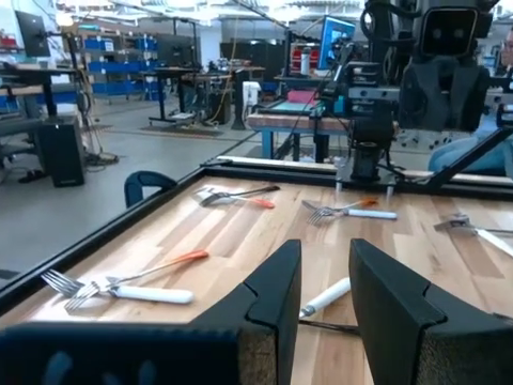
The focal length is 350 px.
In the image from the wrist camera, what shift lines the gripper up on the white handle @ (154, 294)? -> Shift it 16.9cm to the left and 17.7cm down.
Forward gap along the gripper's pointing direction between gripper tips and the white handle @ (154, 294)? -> Around 22.3cm forward.
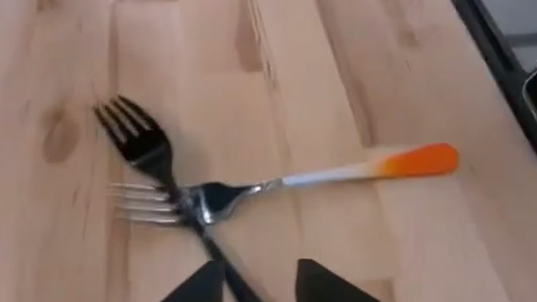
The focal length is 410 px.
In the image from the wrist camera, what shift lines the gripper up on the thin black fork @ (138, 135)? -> Shift it 5.6cm to the left and 2.0cm up.
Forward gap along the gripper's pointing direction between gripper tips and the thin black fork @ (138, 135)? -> Around 10.9cm forward.
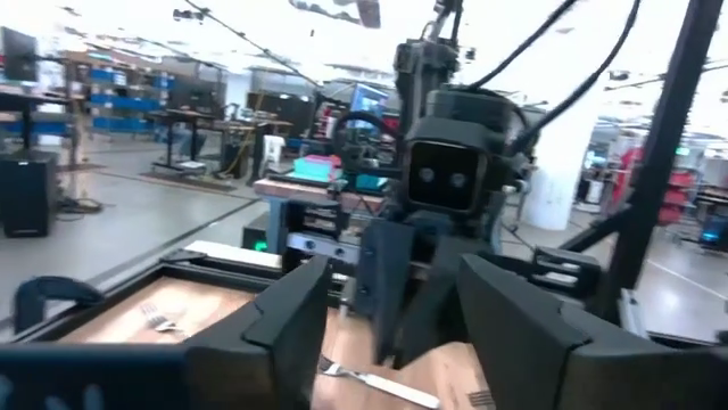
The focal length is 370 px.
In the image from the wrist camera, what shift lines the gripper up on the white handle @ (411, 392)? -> Shift it 4.1cm to the right and 28.8cm down.
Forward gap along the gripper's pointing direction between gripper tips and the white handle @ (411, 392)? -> Around 22.8cm forward.
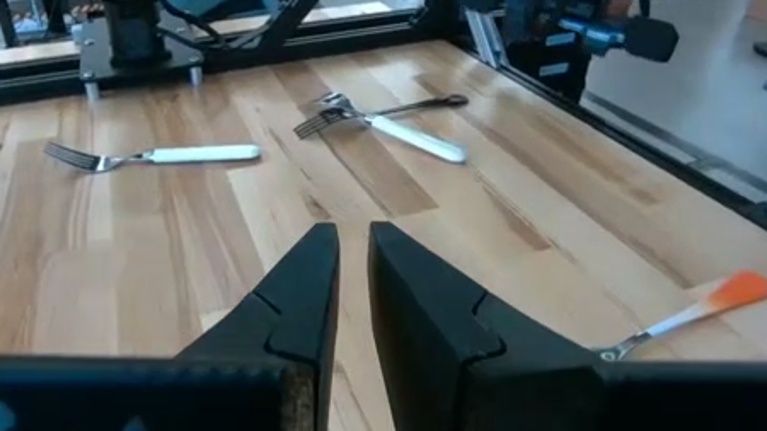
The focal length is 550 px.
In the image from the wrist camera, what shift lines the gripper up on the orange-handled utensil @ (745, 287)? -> Shift it 23.9cm to the right and 12.3cm down.
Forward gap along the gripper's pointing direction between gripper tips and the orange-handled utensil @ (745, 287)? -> Around 17.1cm forward.
